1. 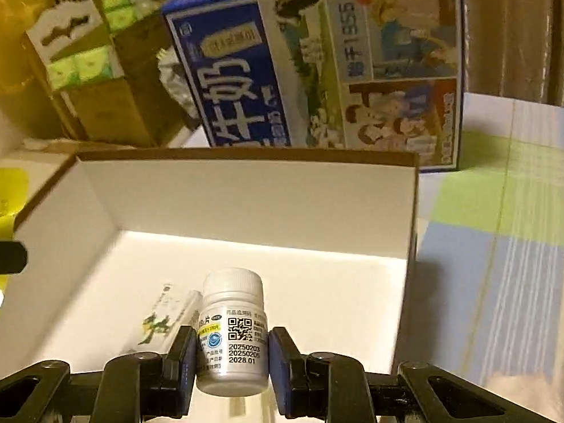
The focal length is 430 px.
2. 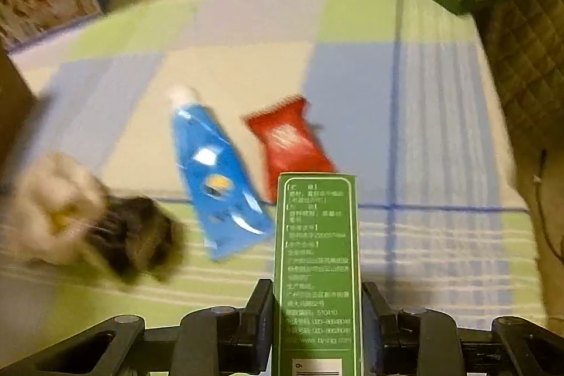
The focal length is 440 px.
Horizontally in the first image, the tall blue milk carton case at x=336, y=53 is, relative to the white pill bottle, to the right.
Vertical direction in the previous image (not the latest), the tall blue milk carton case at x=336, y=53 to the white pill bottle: down.
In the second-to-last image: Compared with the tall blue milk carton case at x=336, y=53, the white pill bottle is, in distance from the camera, closer.
